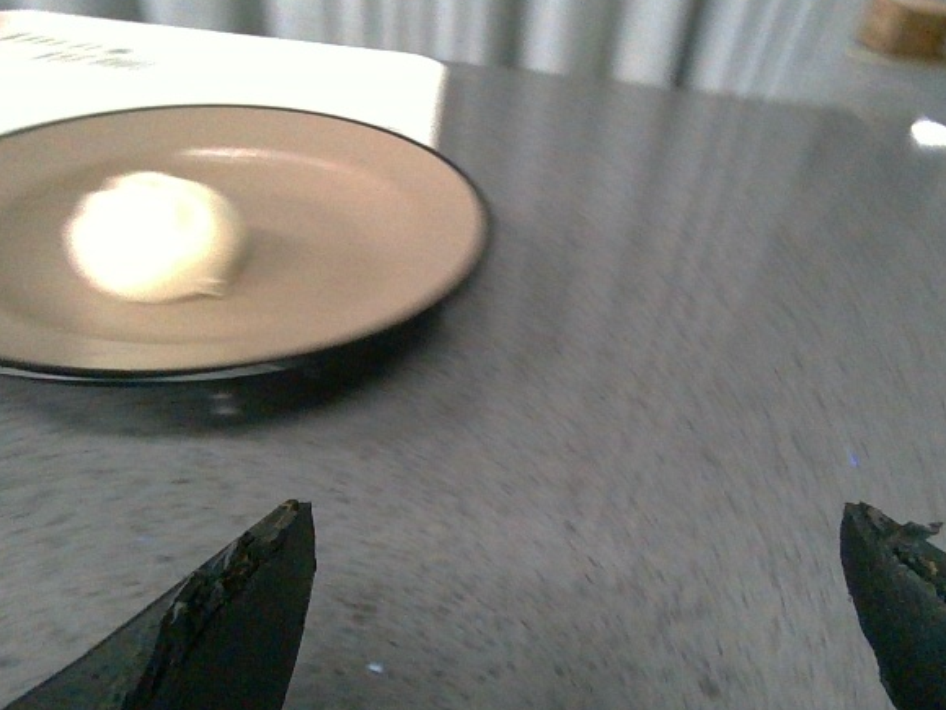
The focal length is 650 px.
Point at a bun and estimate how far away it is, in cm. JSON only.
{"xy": [154, 237], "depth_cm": 22.7}
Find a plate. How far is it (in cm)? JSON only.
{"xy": [377, 221], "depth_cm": 30.8}
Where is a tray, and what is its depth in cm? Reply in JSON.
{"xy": [310, 77], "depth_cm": 55.1}
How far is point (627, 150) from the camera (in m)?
0.517
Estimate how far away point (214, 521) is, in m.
0.200
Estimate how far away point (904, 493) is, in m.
0.249
